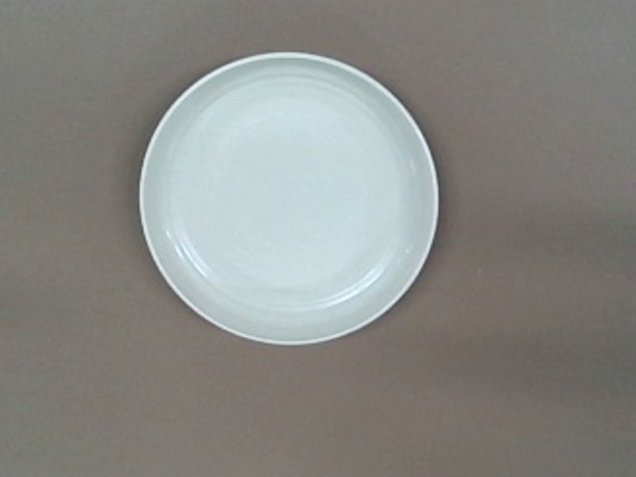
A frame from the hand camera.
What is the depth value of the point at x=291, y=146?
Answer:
20.1 in
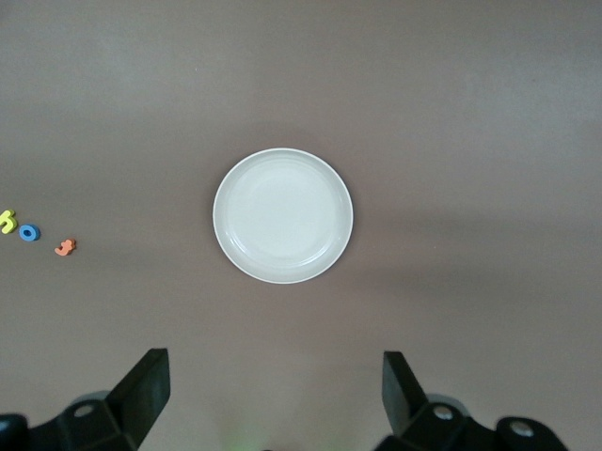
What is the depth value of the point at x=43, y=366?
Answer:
23.9 in
